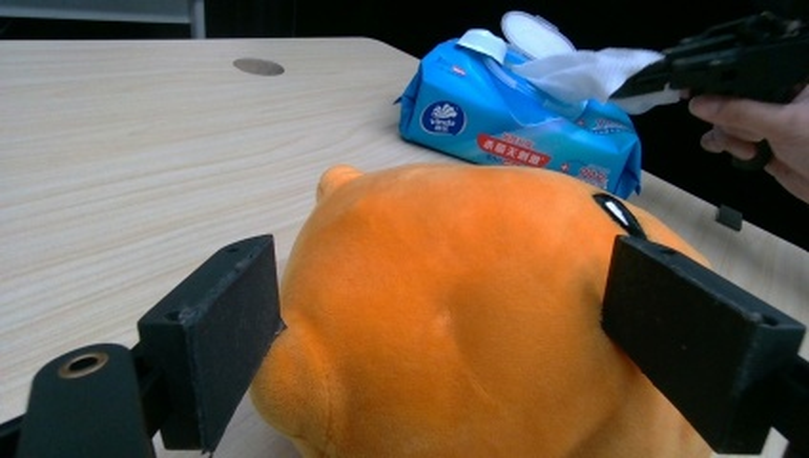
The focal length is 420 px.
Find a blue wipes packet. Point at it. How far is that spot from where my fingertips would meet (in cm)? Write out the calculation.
Where the fingertips would meet: at (439, 256), depth ≈ 11.4 cm
Blue wipes packet: at (479, 115), depth ≈ 33.0 cm
Ahead = object depth - fingertip depth = 33.0 - 11.4 = 21.6 cm
Right of the fingertips ≈ 5.0 cm
Down from the fingertips ≈ -9.8 cm
Distance = √(ahead² + right² + down²) = √(21.6² + 5.0² + (-9.8)²) = 24.2 cm
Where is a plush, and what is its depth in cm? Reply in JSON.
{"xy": [445, 357], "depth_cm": 9.0}
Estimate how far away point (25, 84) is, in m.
0.292
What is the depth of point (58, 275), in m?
0.177
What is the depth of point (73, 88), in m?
0.302
